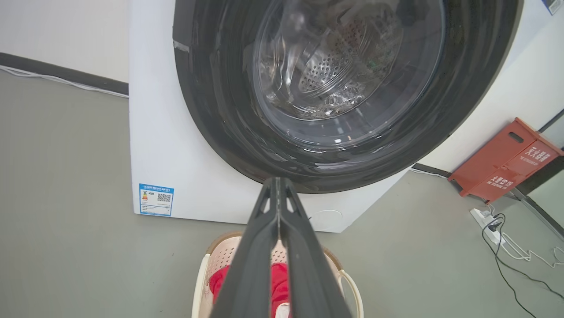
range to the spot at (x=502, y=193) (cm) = 118.6
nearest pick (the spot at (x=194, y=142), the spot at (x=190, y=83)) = spot at (x=190, y=83)
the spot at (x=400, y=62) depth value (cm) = 36.7
